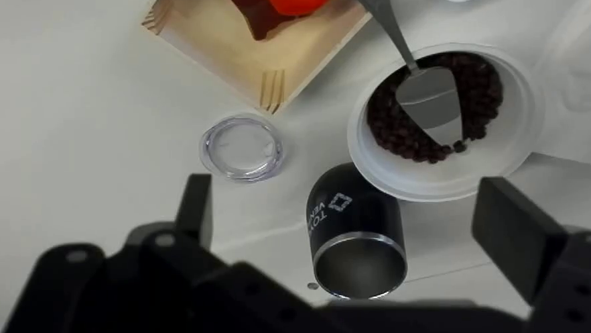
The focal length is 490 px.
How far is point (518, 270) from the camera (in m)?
0.13
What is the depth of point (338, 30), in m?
0.38
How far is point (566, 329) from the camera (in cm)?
8.0
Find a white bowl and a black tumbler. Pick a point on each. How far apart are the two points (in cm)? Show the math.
White bowl: pixel (514, 141), depth: about 42.3 cm
Black tumbler: pixel (353, 197), depth: about 43.8 cm
Offset in the image plane: about 14.4 cm
Depth offset = 43.8 - 42.3 = 1.5 cm
Distance = sqrt(offset in the image plane^2 + depth offset^2) = sqrt(14.4^2 + 1.5^2) = 14.5 cm
